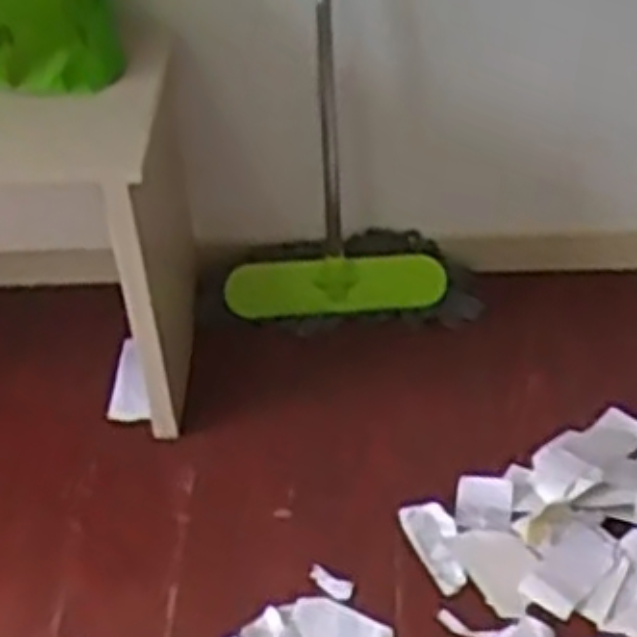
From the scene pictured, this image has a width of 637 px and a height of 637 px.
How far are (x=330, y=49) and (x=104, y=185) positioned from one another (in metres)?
0.485

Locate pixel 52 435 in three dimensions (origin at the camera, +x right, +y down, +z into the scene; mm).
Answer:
(-398, 178, 1897)

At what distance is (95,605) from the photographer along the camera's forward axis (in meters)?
1.678

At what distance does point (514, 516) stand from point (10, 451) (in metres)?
0.754

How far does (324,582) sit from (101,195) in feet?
1.964

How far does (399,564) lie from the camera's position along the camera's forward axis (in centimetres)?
168.0

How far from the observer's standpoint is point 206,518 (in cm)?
178.2

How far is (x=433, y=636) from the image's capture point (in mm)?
1595

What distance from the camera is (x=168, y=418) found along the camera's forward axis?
1.890 m

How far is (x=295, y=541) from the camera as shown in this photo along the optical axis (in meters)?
1.716

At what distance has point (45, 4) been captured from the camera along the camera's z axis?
1.724m

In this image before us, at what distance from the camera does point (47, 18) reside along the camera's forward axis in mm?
1731

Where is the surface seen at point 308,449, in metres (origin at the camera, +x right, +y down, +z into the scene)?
(-0.014, 0.210, 1.980)

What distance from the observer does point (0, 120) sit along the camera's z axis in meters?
1.709

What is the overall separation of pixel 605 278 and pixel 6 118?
1.060 meters

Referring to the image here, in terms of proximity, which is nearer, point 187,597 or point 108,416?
point 187,597

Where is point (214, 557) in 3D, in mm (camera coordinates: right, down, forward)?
(-143, 332, 1722)

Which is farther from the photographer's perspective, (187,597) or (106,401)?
(106,401)

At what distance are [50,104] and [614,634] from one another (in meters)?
1.034

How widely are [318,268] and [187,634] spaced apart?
0.711 meters
